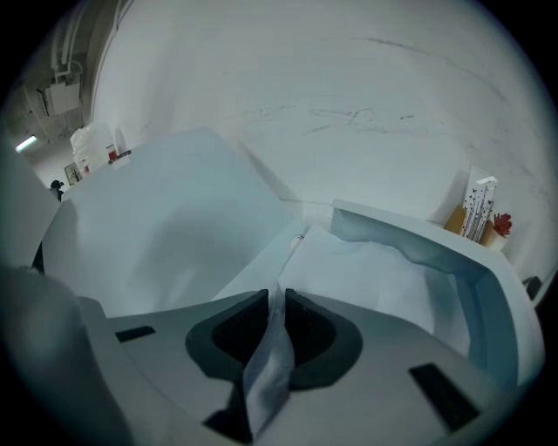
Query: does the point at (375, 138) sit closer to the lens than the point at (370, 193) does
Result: yes
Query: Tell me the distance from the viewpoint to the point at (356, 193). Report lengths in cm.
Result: 21.9 centimeters
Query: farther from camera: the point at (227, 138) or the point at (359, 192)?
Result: the point at (227, 138)
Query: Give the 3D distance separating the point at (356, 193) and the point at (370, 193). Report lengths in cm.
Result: 2.8 centimeters
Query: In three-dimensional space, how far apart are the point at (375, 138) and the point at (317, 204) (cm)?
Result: 15.8 centimeters
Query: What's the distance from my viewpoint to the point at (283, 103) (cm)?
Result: 17.8 centimeters
